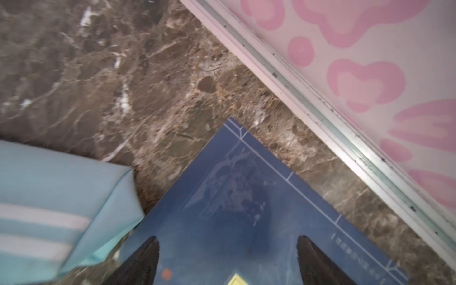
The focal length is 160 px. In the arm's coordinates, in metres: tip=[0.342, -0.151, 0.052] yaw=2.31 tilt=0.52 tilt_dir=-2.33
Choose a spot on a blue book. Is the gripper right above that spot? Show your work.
Blue book: at (246, 209)
Spot straight below the gripper: (227, 207)
Error right in the picture: about 0.016 m
Error up in the picture: about -0.001 m
Picture right, in the arm's axes = (cos(yaw), sin(yaw)) = (cos(2.31), sin(2.31)) = (-0.674, 0.739)
Picture up, in the arm's axes = (-sin(yaw), cos(yaw)) = (-0.739, -0.674)
Move = error right * picture right + error up * picture up = 0.016 * (-0.674, 0.739) + (-0.001) * (-0.739, -0.674) = (-0.010, 0.012) m
Target = tip + move = (0.342, -0.151) + (-0.010, 0.012) = (0.332, -0.139) m
Length of the move = sqrt((-0.010)^2 + 0.012^2) = 0.016 m
Lined up (within 0.02 m)? 0.016 < 0.02, so yes
